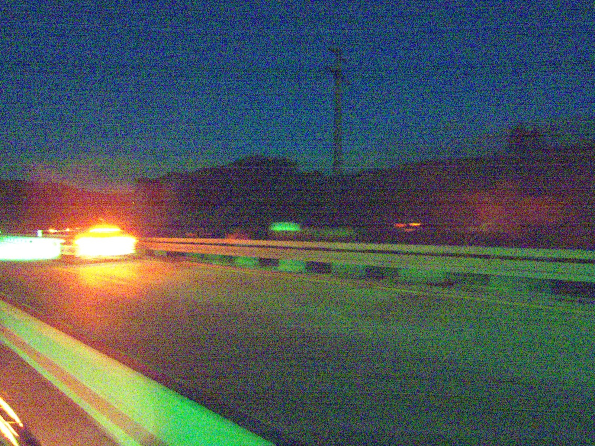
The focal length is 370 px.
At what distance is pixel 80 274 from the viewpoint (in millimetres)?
10859

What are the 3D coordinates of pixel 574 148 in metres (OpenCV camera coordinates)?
(51.53, -13.44, 69.67)

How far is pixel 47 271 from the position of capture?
37.9 ft

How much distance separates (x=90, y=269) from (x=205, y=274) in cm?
438

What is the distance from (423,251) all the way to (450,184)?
7535 cm

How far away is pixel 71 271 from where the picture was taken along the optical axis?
1147 centimetres

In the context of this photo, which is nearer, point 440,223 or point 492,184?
point 440,223

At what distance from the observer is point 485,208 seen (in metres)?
66.9

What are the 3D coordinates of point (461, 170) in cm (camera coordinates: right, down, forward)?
(3538, -1093, 8035)

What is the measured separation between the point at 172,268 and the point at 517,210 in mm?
65331

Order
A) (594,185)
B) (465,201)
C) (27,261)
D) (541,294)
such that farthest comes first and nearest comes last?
(465,201)
(594,185)
(27,261)
(541,294)

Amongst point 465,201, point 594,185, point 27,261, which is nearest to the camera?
point 27,261

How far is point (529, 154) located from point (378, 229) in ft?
110

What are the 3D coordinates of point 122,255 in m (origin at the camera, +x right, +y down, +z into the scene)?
(-6.31, 1.16, 13.29)

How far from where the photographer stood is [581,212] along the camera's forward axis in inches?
2208

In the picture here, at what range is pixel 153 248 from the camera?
16.2m

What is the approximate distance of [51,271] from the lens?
468 inches

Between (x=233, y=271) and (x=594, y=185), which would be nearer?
(x=233, y=271)

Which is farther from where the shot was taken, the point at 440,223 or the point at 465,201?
the point at 465,201

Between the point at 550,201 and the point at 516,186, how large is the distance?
25.2 feet

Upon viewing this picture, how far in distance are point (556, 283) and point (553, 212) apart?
199ft

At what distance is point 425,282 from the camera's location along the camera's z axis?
8.33 meters

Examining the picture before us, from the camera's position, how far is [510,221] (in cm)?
5911
